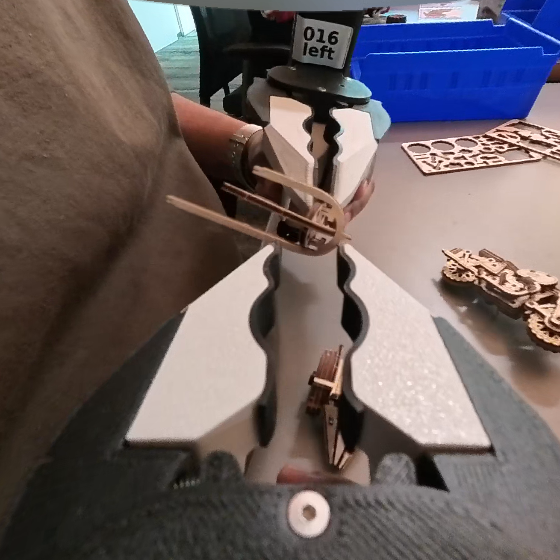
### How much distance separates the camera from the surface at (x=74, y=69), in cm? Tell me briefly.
In camera coordinates, the surface at (x=74, y=69) has a depth of 16.1 cm.

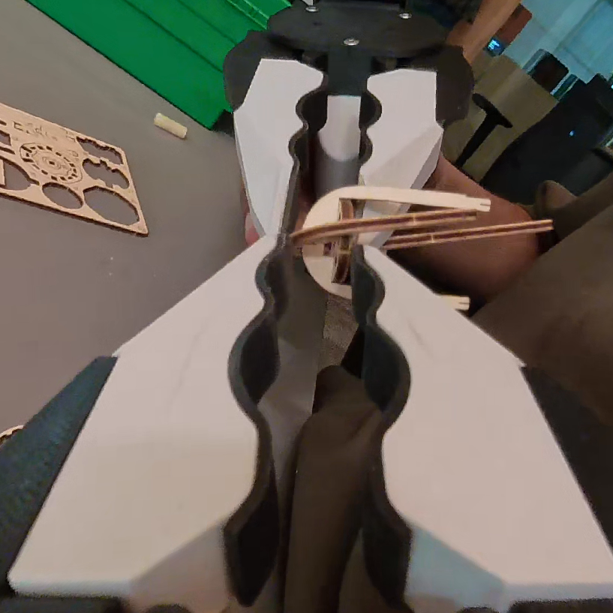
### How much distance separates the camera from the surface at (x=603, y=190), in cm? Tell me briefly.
In camera coordinates, the surface at (x=603, y=190) has a depth of 38.8 cm.

